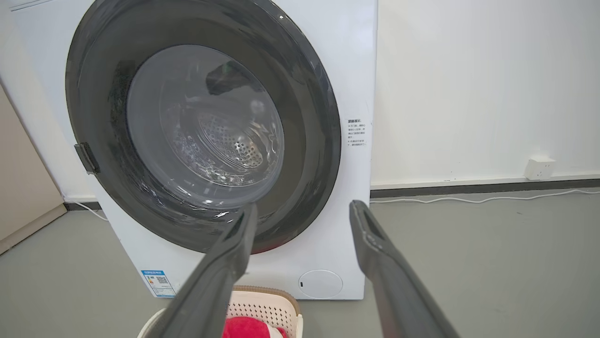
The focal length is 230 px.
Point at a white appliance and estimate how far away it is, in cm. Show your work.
Location: (217, 115)
Edges: (77, 149), (370, 149)
Apparent size = 370 - 77 = 293 px
Physical size ≈ 57.6 cm
Distance from the camera = focal length · physical size / apparent size = 230 · 57.6 / 293 = 45.2 cm
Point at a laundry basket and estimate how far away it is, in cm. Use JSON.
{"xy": [265, 304], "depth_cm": 51.9}
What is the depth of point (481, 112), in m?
0.983
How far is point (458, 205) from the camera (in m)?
1.045
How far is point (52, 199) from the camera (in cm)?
135.4
